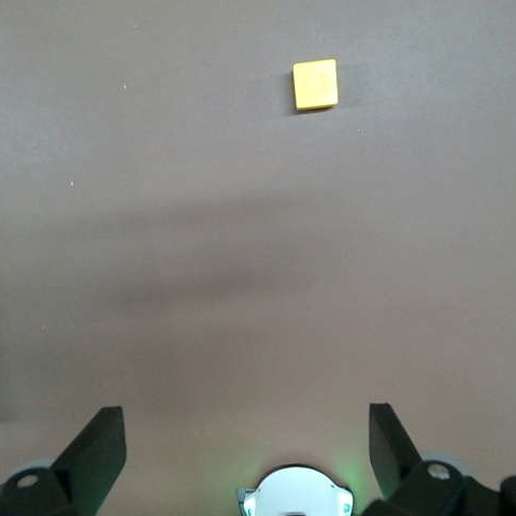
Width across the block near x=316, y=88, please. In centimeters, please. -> 4.9 cm.
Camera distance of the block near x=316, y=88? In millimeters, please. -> 490 mm.
